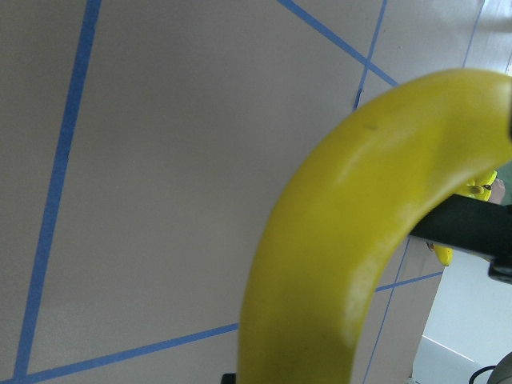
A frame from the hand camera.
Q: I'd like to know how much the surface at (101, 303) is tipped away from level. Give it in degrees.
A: 0
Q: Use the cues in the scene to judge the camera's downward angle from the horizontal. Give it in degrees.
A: 42
